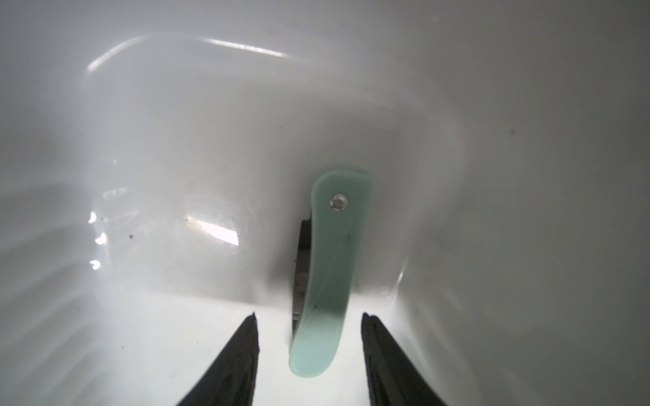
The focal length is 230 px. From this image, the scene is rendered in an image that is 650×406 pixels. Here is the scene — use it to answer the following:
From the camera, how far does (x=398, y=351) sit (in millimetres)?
72

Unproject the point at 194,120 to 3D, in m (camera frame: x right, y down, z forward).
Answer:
(-0.039, -0.024, 0.074)

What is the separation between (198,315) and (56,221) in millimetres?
62

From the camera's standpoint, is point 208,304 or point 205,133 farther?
point 208,304

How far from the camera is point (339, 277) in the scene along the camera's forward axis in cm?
9.2

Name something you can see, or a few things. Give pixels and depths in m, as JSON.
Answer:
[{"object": "fruit knife", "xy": [327, 274], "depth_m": 0.091}, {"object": "white storage box", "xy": [158, 147], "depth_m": 0.076}]

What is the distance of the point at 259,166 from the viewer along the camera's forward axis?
0.268ft

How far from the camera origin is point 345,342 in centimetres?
11.2

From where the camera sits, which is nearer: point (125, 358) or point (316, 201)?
point (316, 201)

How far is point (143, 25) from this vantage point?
2.50 inches

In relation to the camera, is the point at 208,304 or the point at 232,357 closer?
the point at 232,357

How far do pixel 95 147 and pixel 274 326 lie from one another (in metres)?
0.096

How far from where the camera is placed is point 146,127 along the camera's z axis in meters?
0.073

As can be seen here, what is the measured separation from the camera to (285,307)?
0.105 m

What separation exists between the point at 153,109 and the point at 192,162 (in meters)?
0.018

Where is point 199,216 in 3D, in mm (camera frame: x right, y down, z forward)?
(-44, 6, 87)

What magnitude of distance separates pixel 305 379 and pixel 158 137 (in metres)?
0.127

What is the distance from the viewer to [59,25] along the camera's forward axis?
62 mm
